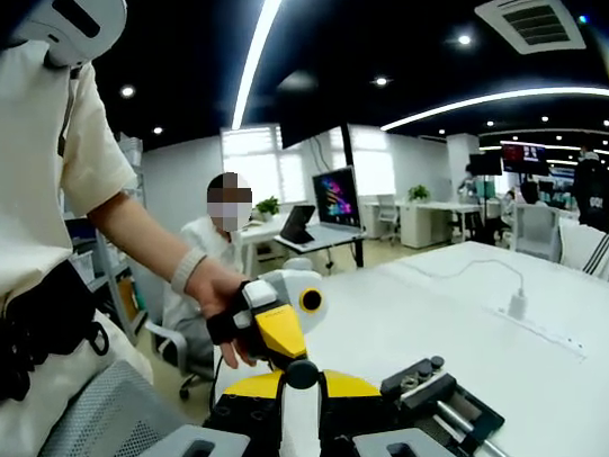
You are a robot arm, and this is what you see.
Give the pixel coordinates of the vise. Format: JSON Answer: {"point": [448, 401]}
